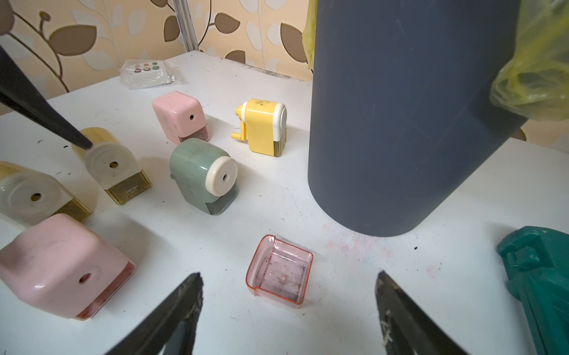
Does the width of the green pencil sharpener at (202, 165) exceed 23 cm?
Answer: no
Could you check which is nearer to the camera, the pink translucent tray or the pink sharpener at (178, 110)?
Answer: the pink translucent tray
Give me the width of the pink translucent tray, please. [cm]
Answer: 7.0 cm
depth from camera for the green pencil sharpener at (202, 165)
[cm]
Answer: 23.2 cm
